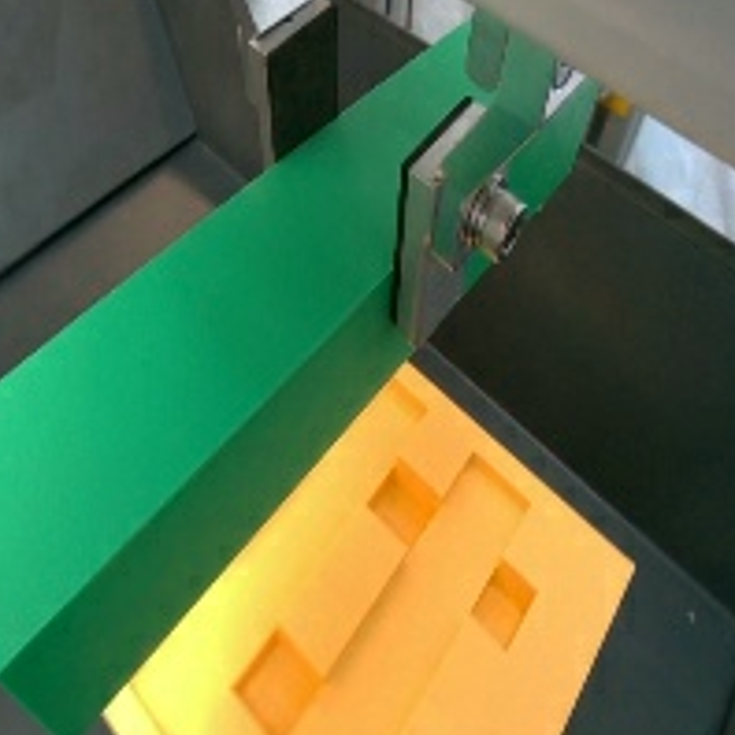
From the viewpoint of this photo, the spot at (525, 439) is 43 centimetres away.
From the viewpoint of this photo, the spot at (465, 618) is 31 centimetres away.
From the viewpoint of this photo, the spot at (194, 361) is 11 centimetres away.
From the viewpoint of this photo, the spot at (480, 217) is 11 centimetres away.
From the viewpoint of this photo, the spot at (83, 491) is 9 centimetres away.
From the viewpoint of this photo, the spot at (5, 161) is 45 centimetres away.
